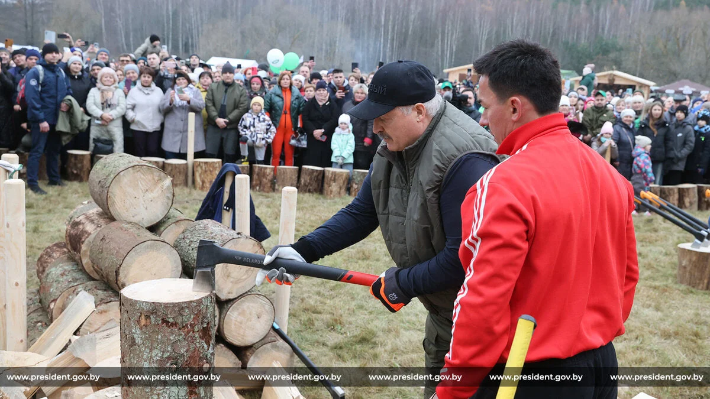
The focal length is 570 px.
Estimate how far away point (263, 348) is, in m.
3.693
